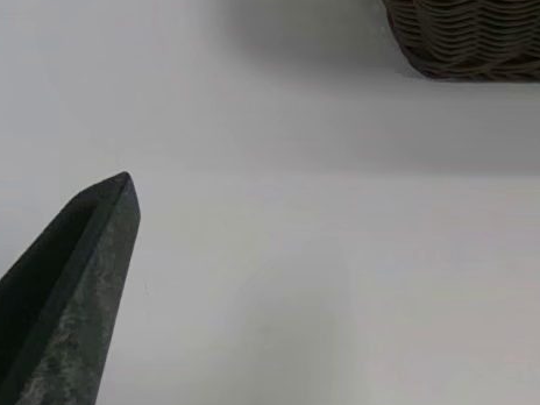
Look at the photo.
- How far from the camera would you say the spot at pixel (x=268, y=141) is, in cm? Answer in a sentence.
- The camera is 31.9 cm from the spot at pixel (x=268, y=141).
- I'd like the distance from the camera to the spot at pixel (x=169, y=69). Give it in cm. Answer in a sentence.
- The depth is 34.5 cm.
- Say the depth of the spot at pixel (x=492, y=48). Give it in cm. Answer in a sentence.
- That's 29.5 cm.
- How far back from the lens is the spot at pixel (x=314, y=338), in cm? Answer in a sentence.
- The depth is 27.0 cm.
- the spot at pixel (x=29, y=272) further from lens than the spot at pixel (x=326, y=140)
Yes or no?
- no
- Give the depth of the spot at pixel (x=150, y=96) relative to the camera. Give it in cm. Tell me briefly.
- 33.8 cm or so.
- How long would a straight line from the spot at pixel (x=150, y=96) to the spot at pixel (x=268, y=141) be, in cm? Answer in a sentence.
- It's about 5.8 cm.
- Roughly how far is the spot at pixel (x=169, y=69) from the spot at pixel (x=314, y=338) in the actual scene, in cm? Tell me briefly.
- About 14.5 cm.
